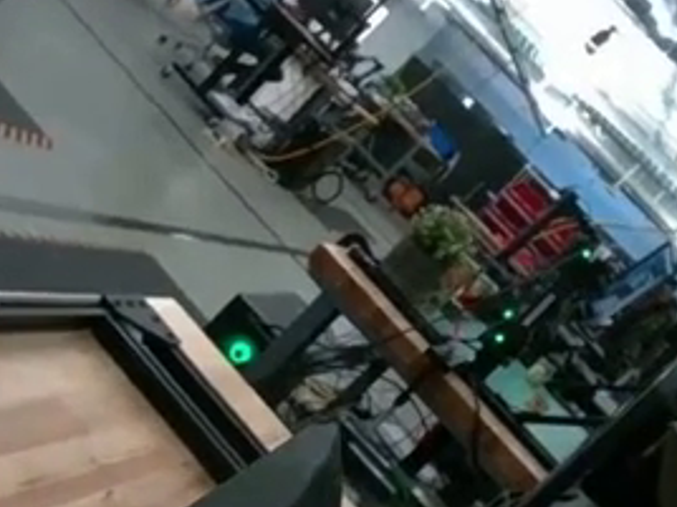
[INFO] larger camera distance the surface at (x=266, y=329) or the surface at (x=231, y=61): the surface at (x=231, y=61)
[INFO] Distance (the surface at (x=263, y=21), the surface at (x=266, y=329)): 12.6 ft
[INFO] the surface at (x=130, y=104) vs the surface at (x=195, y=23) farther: the surface at (x=195, y=23)
